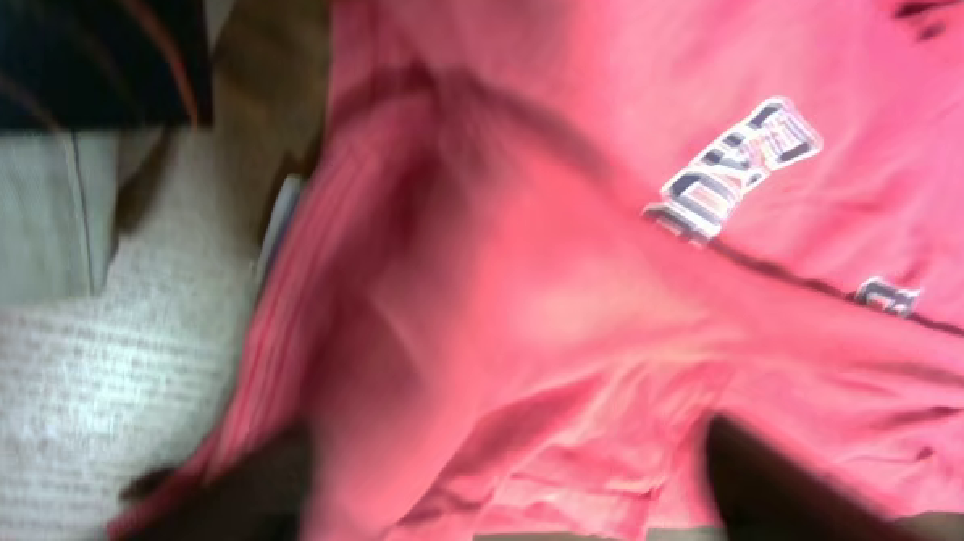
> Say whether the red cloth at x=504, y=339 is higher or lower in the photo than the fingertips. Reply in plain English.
In the photo, the red cloth at x=504, y=339 appears higher than the fingertips.
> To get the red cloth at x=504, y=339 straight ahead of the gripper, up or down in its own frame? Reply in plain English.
For pointing at the red cloth at x=504, y=339, the required vertical shift in the gripper frame is down.
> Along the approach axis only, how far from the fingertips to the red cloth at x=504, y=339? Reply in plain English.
The gripper's remaining advance to be level with the red cloth at x=504, y=339 is 3.3 inches.
